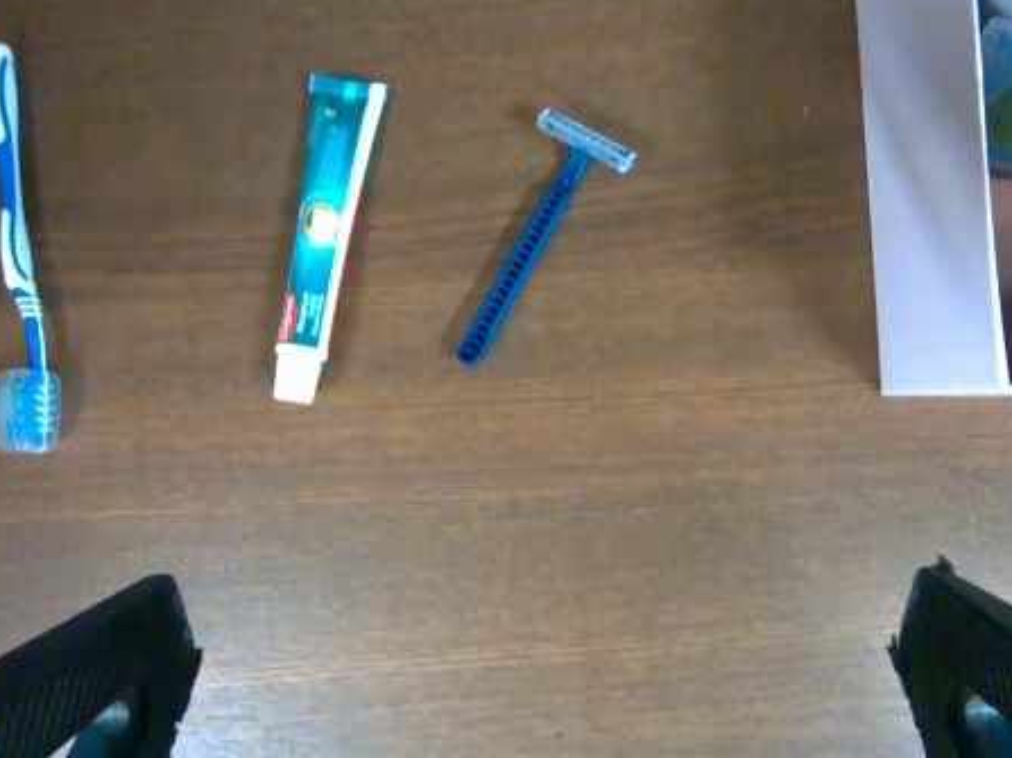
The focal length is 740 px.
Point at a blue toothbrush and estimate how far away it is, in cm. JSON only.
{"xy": [23, 385], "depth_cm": 31.6}
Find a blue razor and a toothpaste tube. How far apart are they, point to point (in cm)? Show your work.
Blue razor: at (558, 125), depth ≈ 31.4 cm
Toothpaste tube: at (347, 100), depth ≈ 32.6 cm
Offset across the image ≈ 9.5 cm
Depth offset = 32.6 - 31.4 = 1.2 cm
Straight-line distance = √(offset across the image² + depth offset²) = √(9.5² + 1.2²) = 9.6 cm
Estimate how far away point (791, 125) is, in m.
0.324
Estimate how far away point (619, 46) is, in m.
0.331
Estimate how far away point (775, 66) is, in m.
0.327
